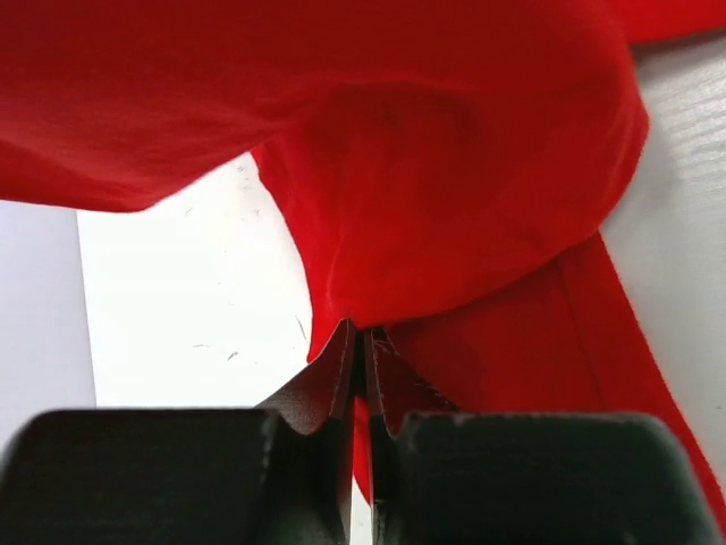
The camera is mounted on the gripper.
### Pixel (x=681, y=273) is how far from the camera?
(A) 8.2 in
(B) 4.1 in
B

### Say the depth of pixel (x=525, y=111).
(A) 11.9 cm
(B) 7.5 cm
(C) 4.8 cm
A

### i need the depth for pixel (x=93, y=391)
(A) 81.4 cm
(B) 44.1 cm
B

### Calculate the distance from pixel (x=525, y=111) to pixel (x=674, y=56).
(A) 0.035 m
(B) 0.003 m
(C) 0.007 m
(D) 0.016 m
A

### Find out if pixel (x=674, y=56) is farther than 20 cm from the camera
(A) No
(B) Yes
A

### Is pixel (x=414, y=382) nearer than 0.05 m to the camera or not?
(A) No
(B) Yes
A

